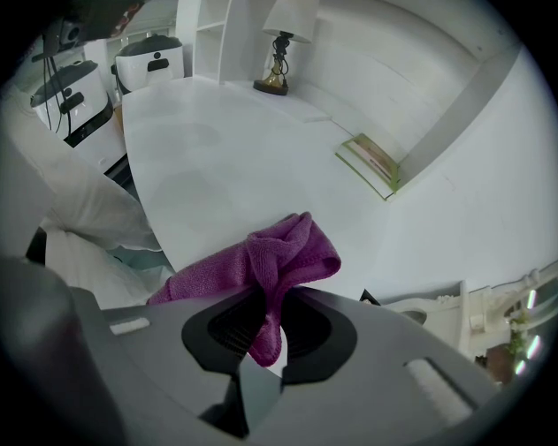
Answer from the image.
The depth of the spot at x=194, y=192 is 6 inches.
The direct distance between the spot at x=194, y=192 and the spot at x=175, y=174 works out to 2 inches.
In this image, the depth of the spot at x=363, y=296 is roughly 36 inches.
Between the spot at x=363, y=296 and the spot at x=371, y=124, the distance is 45 inches.
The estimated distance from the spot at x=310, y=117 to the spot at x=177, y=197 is 16 inches.
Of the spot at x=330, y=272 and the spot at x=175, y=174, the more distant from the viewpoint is the spot at x=175, y=174.
